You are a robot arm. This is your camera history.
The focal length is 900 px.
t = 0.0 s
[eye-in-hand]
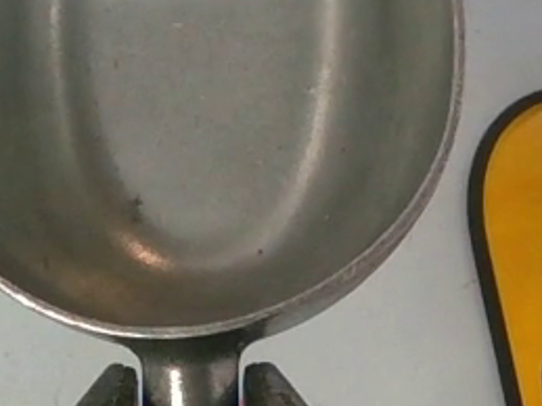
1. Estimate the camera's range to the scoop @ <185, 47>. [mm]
158
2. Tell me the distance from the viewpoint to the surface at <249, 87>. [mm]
156
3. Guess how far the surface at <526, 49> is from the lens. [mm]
568
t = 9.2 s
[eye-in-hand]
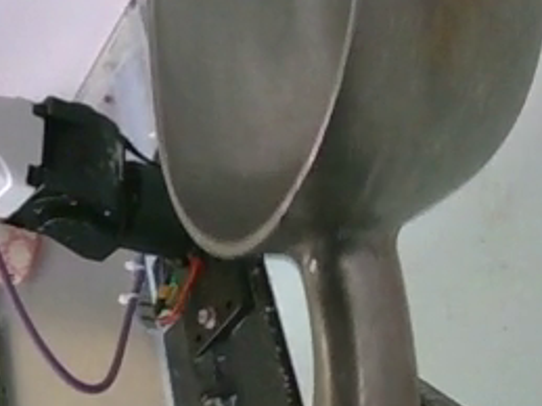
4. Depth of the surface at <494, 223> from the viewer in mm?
437
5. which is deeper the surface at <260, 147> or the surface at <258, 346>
surface at <258, 346>
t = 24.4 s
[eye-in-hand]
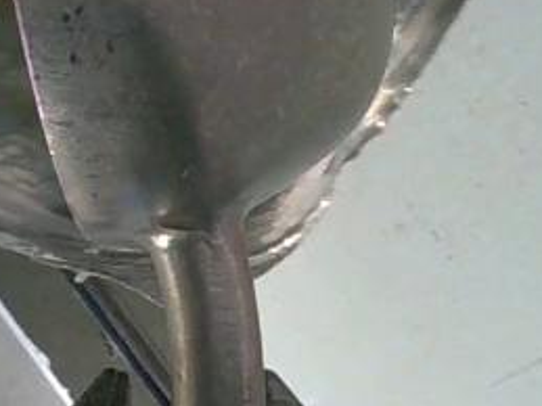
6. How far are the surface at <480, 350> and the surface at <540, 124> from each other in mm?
95
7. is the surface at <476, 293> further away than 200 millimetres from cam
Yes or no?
yes
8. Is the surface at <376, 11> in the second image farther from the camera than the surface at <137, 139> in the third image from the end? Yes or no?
no
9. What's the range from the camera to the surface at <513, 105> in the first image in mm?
542
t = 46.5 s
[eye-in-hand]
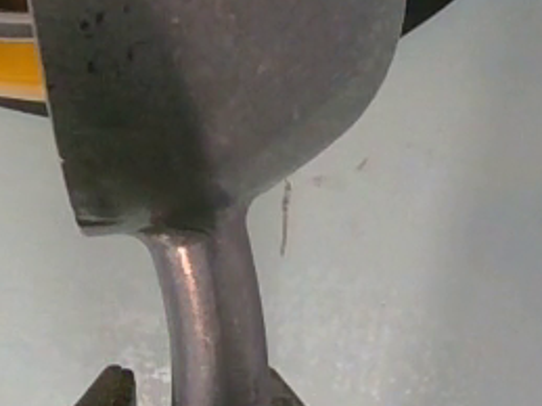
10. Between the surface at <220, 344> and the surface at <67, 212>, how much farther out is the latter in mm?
127
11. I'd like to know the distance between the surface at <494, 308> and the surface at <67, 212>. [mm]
113
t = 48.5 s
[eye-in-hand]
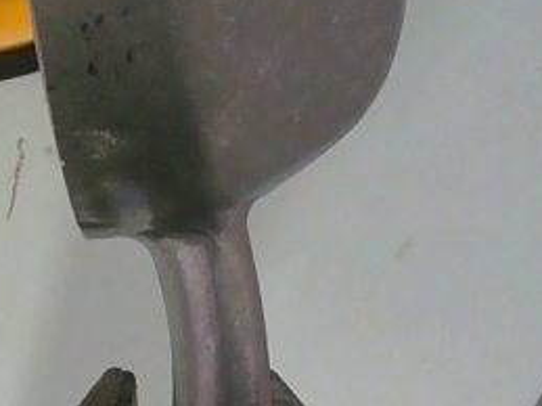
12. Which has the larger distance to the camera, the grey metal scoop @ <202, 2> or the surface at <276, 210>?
surface at <276, 210>
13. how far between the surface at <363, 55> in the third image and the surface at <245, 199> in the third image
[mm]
21
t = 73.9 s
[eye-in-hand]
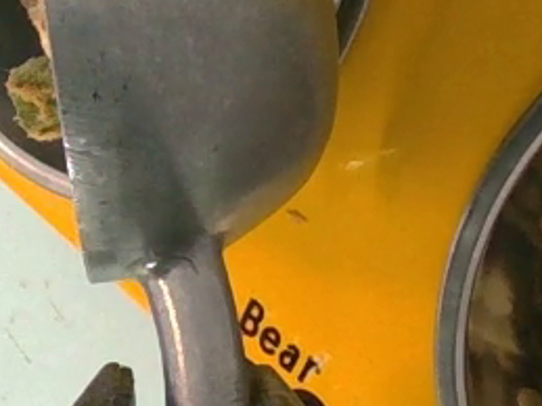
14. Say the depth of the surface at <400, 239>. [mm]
161
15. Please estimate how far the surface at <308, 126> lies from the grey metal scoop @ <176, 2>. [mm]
25
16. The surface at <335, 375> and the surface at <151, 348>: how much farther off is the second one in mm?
93
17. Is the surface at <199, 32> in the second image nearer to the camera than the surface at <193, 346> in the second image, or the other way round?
surface at <199, 32> in the second image
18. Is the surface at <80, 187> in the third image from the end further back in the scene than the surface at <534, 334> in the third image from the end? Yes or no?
no
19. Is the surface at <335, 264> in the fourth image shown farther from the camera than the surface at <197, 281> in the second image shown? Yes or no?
no
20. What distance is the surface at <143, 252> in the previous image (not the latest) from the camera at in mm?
281
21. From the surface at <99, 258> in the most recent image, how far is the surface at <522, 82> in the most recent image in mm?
70
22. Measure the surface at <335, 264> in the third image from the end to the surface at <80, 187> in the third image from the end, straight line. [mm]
145
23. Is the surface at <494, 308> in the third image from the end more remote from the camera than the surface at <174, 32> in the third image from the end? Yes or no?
yes
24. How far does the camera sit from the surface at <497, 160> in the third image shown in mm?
344
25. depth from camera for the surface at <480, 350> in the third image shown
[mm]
368
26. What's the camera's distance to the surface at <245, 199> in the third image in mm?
107
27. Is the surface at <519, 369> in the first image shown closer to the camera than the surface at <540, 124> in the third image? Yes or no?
no
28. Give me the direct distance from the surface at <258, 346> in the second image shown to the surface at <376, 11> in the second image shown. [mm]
474
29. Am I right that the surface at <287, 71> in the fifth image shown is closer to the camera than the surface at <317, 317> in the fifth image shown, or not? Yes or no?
yes
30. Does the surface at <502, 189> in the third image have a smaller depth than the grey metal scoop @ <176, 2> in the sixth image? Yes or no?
no
